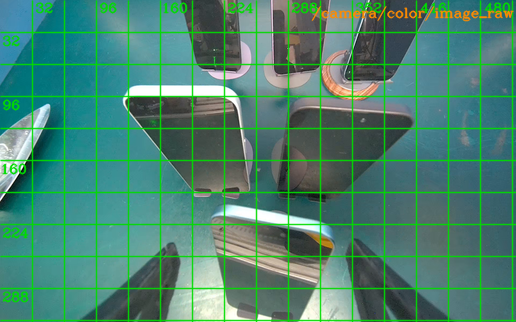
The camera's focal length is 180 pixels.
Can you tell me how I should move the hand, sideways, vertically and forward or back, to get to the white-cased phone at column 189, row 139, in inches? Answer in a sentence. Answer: That's 2.0 inches to the left, 1.2 inches up and 2.5 inches forward.
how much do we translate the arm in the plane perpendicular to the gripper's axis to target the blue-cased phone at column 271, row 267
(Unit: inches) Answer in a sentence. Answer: Go 0.3 inches to the right and 1.4 inches down.
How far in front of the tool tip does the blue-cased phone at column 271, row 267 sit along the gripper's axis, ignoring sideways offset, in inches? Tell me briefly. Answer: Approximately 0.5 inches.
